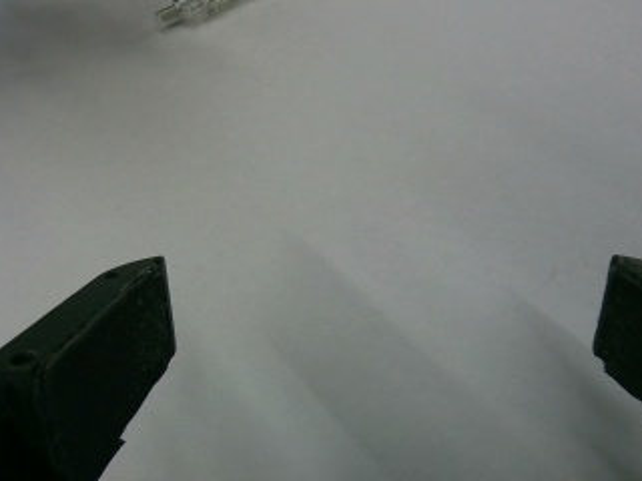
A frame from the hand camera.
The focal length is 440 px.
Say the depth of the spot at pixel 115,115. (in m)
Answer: The depth of the spot at pixel 115,115 is 0.189 m.
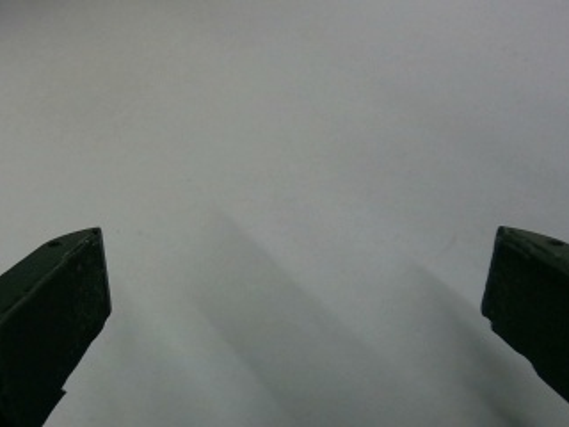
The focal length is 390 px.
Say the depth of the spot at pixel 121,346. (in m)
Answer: The depth of the spot at pixel 121,346 is 0.120 m.
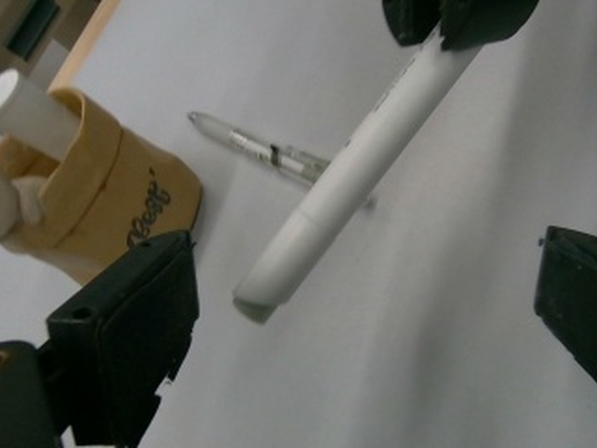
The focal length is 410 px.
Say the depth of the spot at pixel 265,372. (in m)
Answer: The depth of the spot at pixel 265,372 is 0.175 m.
